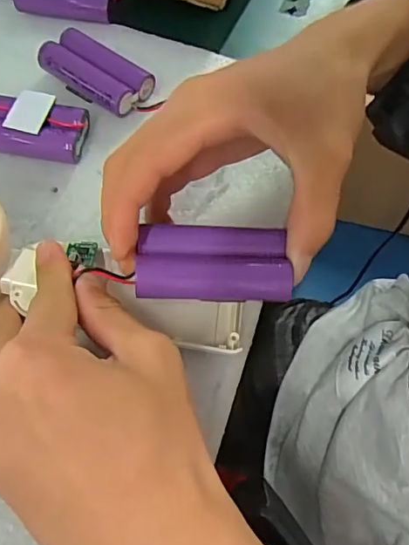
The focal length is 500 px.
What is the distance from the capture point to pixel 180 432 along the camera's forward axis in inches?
6.47

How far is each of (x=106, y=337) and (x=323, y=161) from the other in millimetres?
111

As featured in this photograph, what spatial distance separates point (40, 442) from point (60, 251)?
9.0cm

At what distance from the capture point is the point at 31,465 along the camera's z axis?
0.148m

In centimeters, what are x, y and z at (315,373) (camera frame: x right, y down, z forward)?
(9.2, 8.4, 41.2)

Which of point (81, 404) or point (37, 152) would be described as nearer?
point (81, 404)

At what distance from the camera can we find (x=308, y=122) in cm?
20.0

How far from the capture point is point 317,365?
0.413 metres

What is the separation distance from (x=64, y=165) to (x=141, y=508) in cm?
19.9

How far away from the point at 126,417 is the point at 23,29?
30.5cm

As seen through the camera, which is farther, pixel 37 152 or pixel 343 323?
pixel 343 323

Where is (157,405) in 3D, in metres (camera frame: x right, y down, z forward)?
(-0.016, 0.044, 0.163)

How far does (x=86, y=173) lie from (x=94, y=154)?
0.049 feet

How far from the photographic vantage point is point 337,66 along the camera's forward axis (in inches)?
8.52

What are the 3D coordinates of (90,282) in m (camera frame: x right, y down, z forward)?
(-0.047, 0.004, 0.204)

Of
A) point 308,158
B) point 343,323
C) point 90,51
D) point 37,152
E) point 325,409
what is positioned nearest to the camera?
point 308,158

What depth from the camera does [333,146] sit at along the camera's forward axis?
20.3 cm

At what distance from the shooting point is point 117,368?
165mm

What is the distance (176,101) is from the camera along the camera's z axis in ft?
0.650

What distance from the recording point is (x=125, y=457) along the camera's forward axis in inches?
5.92

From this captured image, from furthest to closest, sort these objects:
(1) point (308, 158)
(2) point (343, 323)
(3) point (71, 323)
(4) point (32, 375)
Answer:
1. (2) point (343, 323)
2. (1) point (308, 158)
3. (3) point (71, 323)
4. (4) point (32, 375)

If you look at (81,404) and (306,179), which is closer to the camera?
(81,404)
